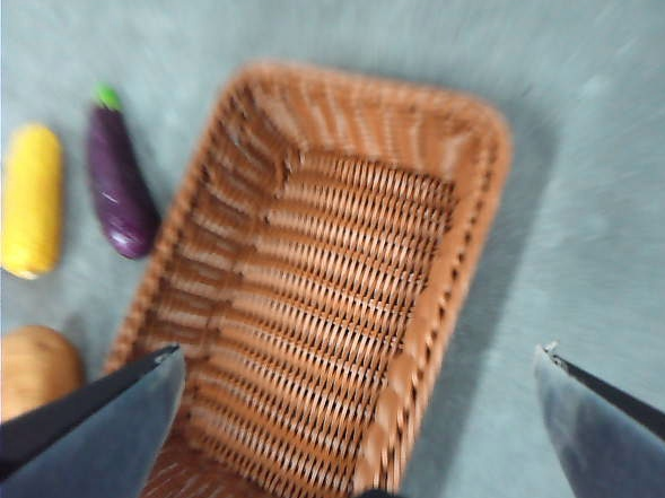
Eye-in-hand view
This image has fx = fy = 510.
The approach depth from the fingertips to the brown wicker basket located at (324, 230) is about 7.8 inches.
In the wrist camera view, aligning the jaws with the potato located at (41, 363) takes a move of 8.7 inches left and 4.6 inches down.
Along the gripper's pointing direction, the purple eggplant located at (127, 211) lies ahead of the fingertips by 9.1 inches.
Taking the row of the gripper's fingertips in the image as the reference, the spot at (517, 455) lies below it.
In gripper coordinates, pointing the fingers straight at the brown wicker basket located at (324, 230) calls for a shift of 1.1 inches left and 1.1 inches down.
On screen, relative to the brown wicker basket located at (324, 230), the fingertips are lower.
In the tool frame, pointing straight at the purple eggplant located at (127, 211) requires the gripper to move down.
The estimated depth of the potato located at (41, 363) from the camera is 13.5 inches.
